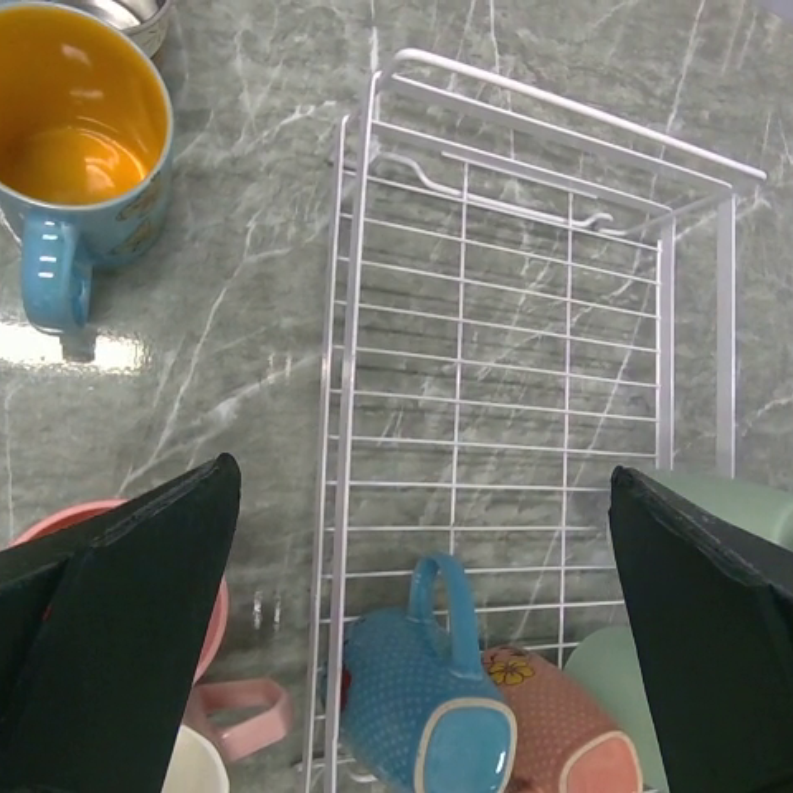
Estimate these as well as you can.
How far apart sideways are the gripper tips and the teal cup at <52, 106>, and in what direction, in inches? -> 7.7 inches left.
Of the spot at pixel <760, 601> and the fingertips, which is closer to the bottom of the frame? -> The spot at pixel <760, 601>.
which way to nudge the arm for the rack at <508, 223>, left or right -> Right.
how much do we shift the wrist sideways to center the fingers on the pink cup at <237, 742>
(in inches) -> 3.5 inches left.
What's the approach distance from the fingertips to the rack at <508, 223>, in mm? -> 330 millimetres.
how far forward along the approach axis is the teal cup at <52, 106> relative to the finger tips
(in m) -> 0.231 metres.
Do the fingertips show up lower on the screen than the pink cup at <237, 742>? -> No.
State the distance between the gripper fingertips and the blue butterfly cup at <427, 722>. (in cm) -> 18.0 centimetres.
